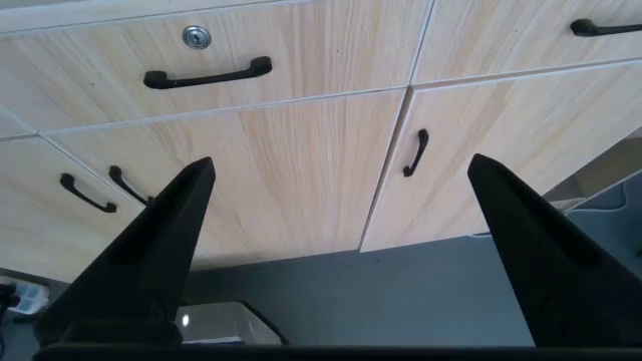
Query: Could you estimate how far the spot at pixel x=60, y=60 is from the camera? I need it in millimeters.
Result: 297 mm.
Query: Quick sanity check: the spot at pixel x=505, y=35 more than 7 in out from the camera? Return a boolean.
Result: True
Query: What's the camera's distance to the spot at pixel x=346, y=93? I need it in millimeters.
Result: 408 mm.
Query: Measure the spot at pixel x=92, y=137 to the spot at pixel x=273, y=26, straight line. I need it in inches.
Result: 10.7 in.
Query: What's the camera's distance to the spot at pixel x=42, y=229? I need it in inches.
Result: 24.8 in.
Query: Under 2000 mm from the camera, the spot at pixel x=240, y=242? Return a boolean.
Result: True
